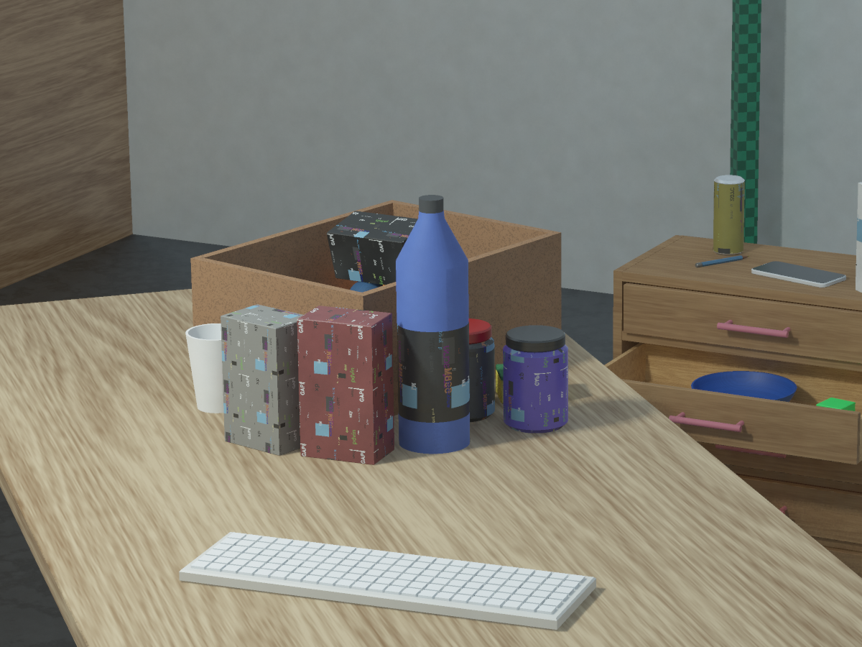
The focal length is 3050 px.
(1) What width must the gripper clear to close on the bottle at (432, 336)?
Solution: about 0.09 m
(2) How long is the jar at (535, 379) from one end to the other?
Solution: about 0.14 m
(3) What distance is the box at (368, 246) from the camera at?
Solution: about 4.02 m
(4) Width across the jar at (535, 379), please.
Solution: about 0.08 m
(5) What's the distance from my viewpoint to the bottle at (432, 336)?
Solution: about 3.68 m
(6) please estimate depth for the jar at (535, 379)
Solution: about 3.77 m
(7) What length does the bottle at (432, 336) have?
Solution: about 0.32 m
